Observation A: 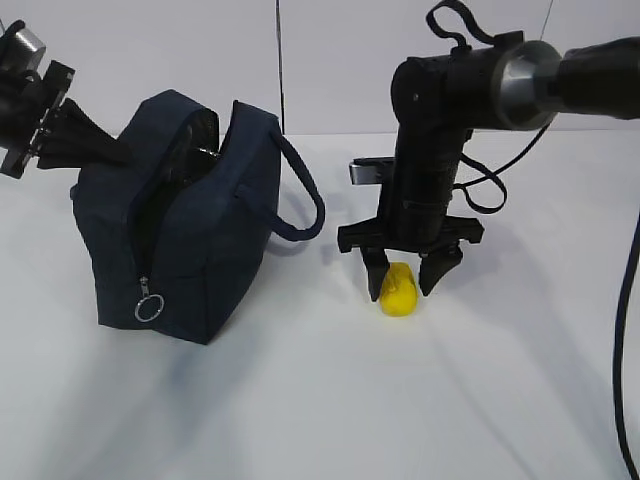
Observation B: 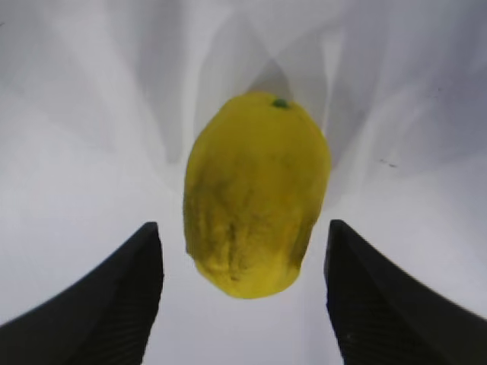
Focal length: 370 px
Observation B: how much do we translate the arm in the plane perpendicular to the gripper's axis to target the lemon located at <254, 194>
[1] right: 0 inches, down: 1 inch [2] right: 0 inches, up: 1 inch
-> 2
